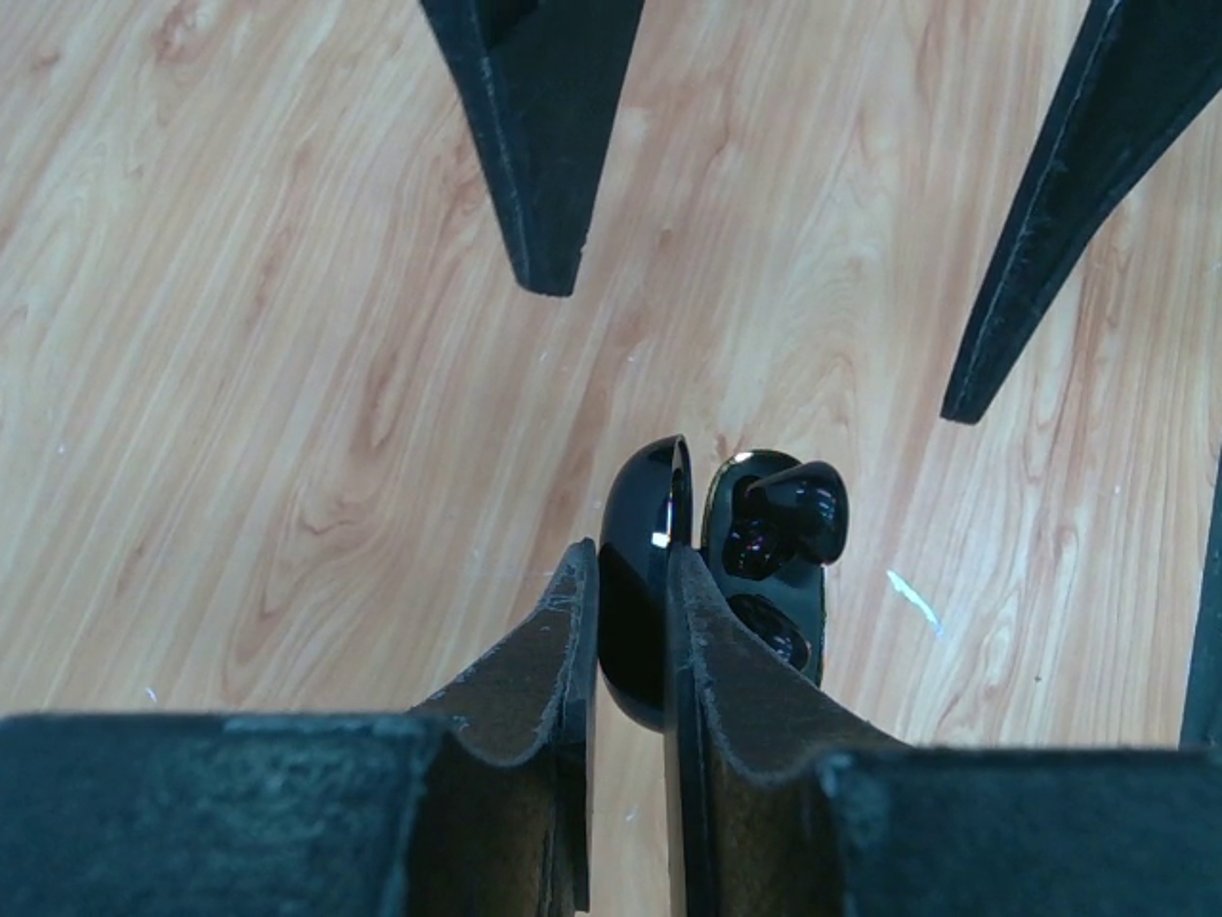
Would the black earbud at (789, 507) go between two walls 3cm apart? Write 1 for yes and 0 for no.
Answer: 1
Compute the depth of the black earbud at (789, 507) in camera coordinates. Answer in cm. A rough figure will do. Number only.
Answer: 14
